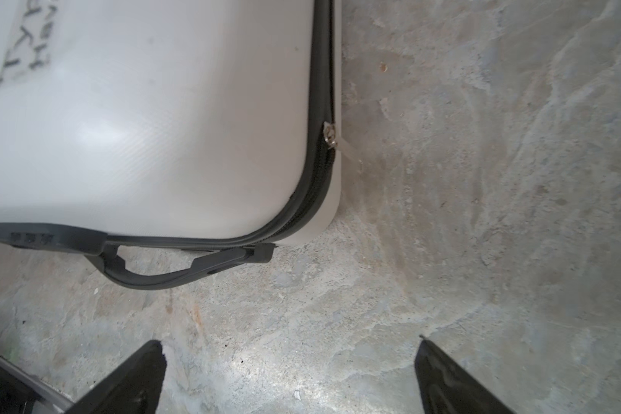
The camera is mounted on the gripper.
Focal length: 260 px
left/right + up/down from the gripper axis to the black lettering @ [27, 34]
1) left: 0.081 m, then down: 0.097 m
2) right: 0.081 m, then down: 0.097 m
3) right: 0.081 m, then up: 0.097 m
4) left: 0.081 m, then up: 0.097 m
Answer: 4) left: 0.081 m, then up: 0.097 m
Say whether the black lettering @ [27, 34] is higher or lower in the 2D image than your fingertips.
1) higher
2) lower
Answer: 1) higher
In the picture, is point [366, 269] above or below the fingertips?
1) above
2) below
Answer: 1) above
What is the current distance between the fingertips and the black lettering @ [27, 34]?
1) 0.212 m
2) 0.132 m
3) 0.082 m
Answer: 2) 0.132 m
